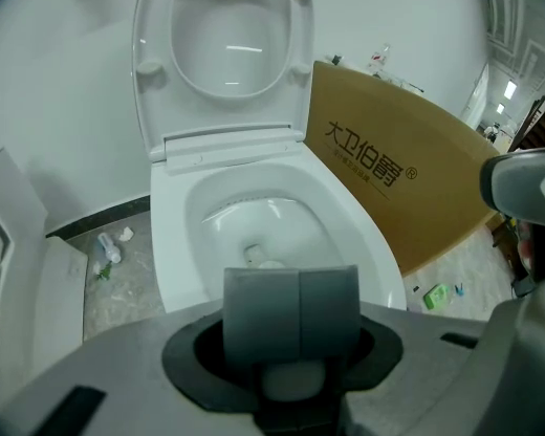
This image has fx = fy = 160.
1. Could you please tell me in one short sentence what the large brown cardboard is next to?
The brown cardboard is next to the white toilet.
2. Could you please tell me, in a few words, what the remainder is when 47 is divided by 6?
The remainder is 5
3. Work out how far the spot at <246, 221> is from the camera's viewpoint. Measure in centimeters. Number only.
43
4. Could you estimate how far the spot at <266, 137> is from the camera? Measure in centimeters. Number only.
35
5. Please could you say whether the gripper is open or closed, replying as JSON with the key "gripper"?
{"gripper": "closed"}
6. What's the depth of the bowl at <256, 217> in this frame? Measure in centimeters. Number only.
44
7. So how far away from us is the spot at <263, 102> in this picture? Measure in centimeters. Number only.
31
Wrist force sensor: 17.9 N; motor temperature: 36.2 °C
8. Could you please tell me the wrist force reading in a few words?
17.9 N
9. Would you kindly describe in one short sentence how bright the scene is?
The scene is brightly lit, with shiny reflections on the white surfaces.
